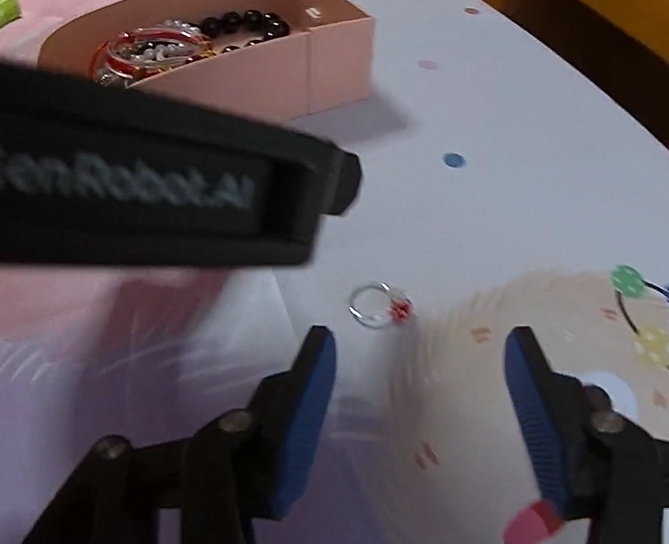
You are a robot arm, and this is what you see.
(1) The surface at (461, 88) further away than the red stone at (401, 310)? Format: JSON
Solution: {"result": true}
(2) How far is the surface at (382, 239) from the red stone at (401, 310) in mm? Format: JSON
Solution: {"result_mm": 33}
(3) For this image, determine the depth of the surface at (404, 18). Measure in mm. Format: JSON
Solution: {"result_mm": 292}
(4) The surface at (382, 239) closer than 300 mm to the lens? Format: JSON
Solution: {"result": true}
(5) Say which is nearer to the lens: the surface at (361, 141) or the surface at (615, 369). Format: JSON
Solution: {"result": "surface at (615, 369)"}
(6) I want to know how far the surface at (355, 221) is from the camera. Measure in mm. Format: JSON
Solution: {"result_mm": 181}
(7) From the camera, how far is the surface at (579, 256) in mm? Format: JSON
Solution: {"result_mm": 169}
